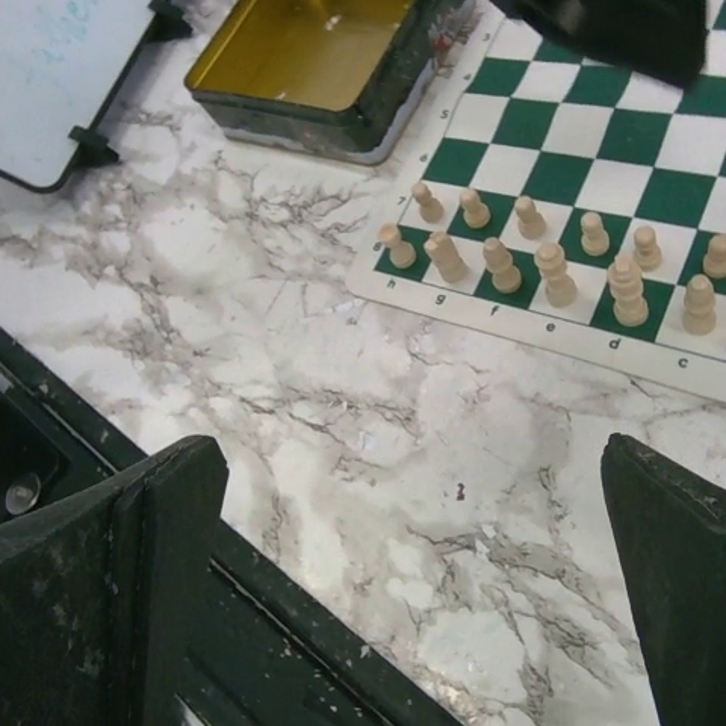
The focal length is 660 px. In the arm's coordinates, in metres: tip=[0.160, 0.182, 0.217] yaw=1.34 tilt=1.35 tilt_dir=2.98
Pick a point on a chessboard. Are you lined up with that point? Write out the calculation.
Chessboard: at (716, 238)
Spot straight below the gripper: (562, 581)
Offset right in the image: about 0.100 m
Offset up in the image: about 0.159 m
Image right, in the arm's axes = (cos(yaw), sin(yaw)) = (cos(1.34), sin(1.34)) = (0.229, 0.973)
Image up, in the arm's axes = (-sin(yaw), cos(yaw)) = (-0.973, 0.229)
Move = offset right * image right + offset up * image up = 0.100 * (0.229, 0.973) + 0.159 * (-0.973, 0.229) = (-0.132, 0.134) m
Goal = tip + move = (0.160, 0.182) + (-0.132, 0.134) = (0.028, 0.316) m
Distance to move = sqrt((-0.132)^2 + 0.134^2) = 0.188 m
Lined up (within 0.02 m)? 0.188 >= 0.02, so no
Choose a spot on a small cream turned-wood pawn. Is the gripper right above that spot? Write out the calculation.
Small cream turned-wood pawn: at (507, 279)
Spot straight below the gripper: (562, 581)
Offset right in the image: about -0.013 m
Offset up in the image: about 0.170 m
Image right, in the arm's axes = (cos(yaw), sin(yaw)) = (cos(1.34), sin(1.34)) = (0.229, 0.973)
Image up, in the arm's axes = (-sin(yaw), cos(yaw)) = (-0.973, 0.229)
Move = offset right * image right + offset up * image up = -0.013 * (0.229, 0.973) + 0.170 * (-0.973, 0.229) = (-0.168, 0.026) m
Goal = tip + move = (0.160, 0.182) + (-0.168, 0.026) = (-0.008, 0.208) m
Distance to move = sqrt((-0.168)^2 + 0.026^2) = 0.170 m
Lined up (within 0.02 m)? 0.170 >= 0.02, so no
